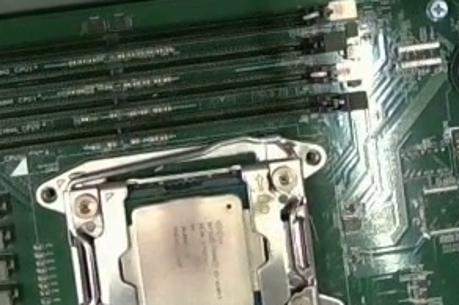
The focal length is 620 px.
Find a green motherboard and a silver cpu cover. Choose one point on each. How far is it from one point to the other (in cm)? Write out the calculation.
Green motherboard: pixel (418, 74), depth ~ 22.4 cm
Silver cpu cover: pixel (212, 252), depth ~ 21.3 cm
Offset in the image plane ~ 9.7 cm
Depth offset = 22.4 - 21.3 = 1.1 cm
Straight-line distance = sqrt(offset in the image plane**2 + depth offset**2) = sqrt(9.7**2 + 1.1**2) = 9.8 cm
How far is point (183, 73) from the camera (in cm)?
21.9
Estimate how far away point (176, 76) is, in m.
0.218
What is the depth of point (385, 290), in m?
0.224
